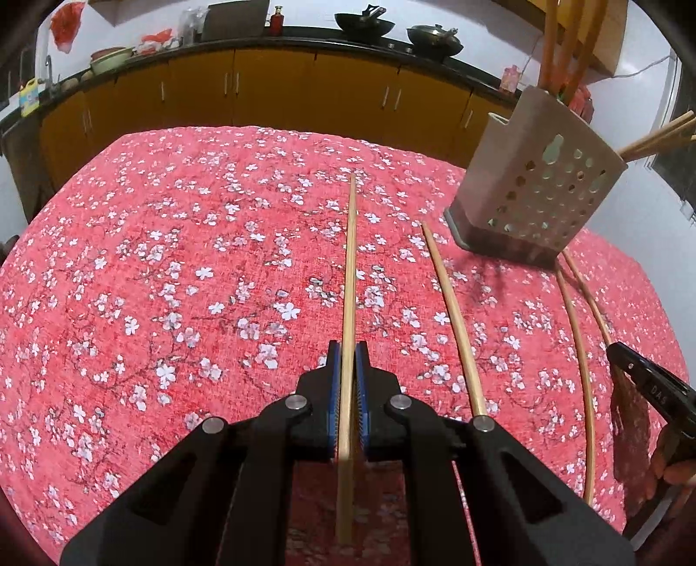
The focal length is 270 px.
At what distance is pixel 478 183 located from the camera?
0.595 ft

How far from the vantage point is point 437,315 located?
15.7 centimetres

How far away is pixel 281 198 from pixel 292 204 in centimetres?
1.2

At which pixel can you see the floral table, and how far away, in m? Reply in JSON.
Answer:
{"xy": [174, 261], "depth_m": 0.144}

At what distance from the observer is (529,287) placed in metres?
0.195

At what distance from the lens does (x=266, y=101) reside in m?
1.012

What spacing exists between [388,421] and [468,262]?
0.530 feet

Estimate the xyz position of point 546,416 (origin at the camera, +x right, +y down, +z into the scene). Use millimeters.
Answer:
(128, 86, 121)

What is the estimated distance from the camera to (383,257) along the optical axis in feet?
0.590

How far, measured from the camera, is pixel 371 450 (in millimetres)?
61

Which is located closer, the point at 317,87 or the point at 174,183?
the point at 174,183

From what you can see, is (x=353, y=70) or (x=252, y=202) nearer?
(x=252, y=202)

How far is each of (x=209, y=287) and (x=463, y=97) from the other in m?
1.406

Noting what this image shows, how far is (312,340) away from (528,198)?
185 millimetres

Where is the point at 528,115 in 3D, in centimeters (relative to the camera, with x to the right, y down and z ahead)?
(11.4, -10.6, 11.5)

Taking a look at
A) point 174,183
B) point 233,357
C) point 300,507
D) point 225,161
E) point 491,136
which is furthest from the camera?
point 225,161

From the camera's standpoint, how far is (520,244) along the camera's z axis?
0.202 metres

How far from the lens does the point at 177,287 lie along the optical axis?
134mm
